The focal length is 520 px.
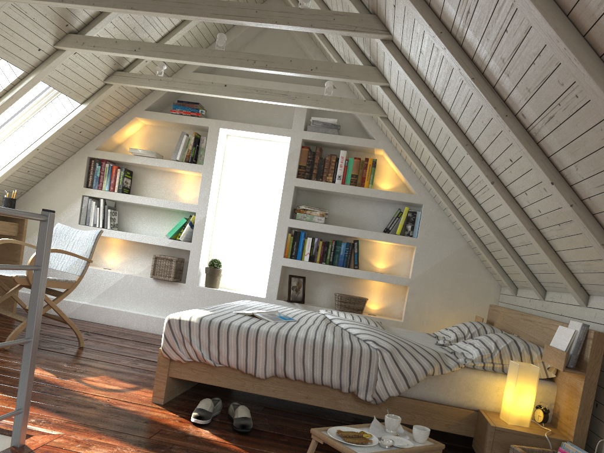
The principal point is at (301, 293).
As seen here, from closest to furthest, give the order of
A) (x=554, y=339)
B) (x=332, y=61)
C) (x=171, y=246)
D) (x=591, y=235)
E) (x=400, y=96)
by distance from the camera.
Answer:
(x=591, y=235) → (x=554, y=339) → (x=400, y=96) → (x=332, y=61) → (x=171, y=246)

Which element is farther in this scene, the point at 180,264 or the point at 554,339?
the point at 180,264

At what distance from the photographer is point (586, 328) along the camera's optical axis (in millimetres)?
2034

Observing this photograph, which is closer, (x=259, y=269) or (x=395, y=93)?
(x=395, y=93)

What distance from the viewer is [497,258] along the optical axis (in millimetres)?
3465

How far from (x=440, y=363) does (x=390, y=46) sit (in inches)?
58.2

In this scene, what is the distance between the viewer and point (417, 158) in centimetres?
359

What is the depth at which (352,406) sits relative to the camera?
2391mm

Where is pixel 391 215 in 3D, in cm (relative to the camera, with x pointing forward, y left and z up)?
(431, -74, 65)

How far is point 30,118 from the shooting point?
13.1ft

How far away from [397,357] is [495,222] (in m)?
1.15

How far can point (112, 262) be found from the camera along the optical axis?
4.67 m

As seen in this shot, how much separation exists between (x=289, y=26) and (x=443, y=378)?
1.79 meters

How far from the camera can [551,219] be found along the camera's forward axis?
2129mm

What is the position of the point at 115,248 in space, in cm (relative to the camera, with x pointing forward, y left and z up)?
(467, 168, 41)

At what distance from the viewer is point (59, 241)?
3.63m

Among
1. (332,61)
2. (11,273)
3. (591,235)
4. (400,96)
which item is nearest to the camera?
(591,235)

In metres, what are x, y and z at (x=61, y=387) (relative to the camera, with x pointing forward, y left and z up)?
(2.52, 1.17, -0.45)

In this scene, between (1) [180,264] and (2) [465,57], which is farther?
(1) [180,264]

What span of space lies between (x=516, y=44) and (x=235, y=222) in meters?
3.41

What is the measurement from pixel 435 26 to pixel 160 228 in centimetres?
329

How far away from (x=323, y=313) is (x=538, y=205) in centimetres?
157

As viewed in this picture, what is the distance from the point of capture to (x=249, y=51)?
443cm
